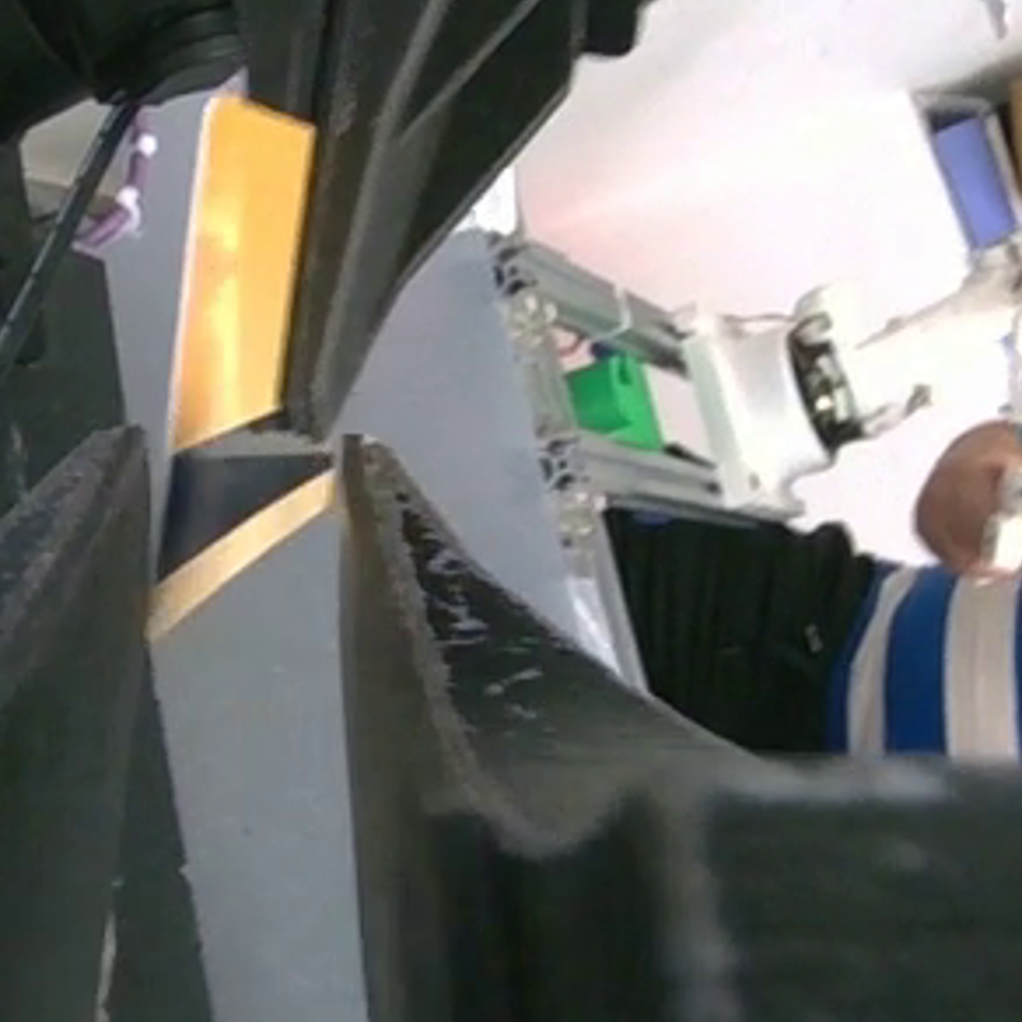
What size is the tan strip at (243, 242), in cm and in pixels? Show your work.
Actual span ≈ 4.0 cm
Edges: (217, 434), (262, 111)
Apparent span = sqrt((262 - 217)^2 + (434 - 111)^2) = 326 px
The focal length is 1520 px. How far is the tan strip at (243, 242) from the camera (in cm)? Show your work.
Distance from the camera = focal length * actual span / apparent span = 1520 * 4.0 / 326 = 18.7 cm
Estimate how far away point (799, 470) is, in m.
1.097
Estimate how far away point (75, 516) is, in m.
0.115
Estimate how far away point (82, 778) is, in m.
0.110
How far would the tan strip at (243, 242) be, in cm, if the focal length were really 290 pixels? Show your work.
Distance from the camera = focal length * actual span / apparent span = 290 * 4.0 / 326 = 3.6 cm
